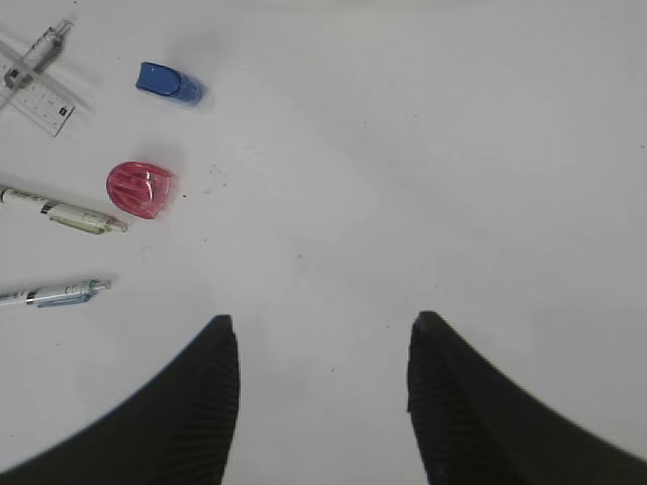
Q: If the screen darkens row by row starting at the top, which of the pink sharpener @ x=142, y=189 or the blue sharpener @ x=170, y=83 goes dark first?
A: The blue sharpener
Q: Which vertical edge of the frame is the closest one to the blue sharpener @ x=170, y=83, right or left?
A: Left
